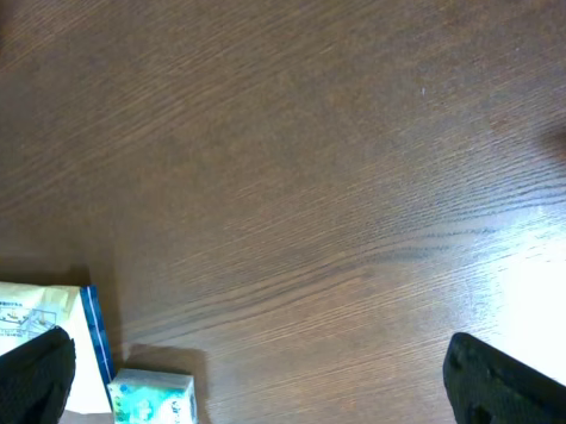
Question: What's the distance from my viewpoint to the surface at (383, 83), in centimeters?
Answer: 27.5 cm

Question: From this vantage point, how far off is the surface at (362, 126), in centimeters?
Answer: 28.3 cm

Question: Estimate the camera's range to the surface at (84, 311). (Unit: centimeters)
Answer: 33.5 cm

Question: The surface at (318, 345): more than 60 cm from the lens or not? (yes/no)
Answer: No

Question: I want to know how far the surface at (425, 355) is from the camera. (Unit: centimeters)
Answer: 32.5 cm

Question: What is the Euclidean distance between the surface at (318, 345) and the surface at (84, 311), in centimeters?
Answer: 21.0 cm

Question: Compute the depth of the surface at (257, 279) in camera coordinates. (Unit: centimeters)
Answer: 32.4 cm

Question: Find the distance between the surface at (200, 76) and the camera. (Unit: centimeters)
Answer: 28.6 cm

